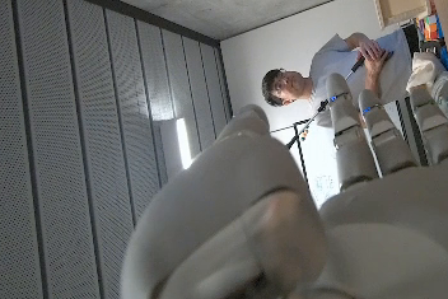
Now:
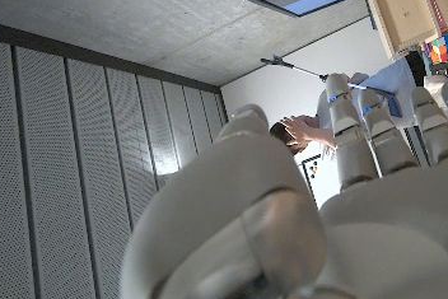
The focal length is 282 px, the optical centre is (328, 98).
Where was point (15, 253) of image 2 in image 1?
[16, 176]
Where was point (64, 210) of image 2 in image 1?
[62, 142]
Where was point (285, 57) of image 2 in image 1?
[288, 18]
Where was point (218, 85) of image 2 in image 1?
[217, 40]
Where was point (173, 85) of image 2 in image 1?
[172, 34]
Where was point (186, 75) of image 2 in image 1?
[186, 25]
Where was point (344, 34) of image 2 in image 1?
[348, 1]
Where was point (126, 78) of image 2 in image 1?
[125, 21]
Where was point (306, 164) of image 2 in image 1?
[297, 127]
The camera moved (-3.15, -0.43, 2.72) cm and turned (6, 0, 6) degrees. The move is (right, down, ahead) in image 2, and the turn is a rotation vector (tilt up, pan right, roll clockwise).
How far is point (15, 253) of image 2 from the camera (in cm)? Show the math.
In image 1: (16, 176)
Lens distortion: small, but non-square pixels can throw off triangulation
Depth: about 102.6 cm
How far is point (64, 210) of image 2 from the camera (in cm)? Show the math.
In image 1: (62, 142)
Lens distortion: small, but non-square pixels can throw off triangulation
Depth: about 121.6 cm
